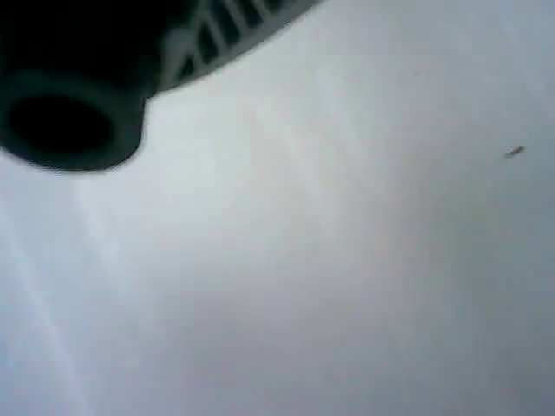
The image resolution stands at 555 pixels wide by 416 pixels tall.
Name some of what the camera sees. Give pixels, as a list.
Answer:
- black sleeve (69, 126)

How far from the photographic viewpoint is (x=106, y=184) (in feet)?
0.71

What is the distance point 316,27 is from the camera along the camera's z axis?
17.9 centimetres

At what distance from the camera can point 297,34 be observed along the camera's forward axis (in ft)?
0.59

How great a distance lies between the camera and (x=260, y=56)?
186 millimetres

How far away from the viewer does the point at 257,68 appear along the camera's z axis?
188 millimetres

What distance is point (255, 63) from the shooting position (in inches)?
7.38
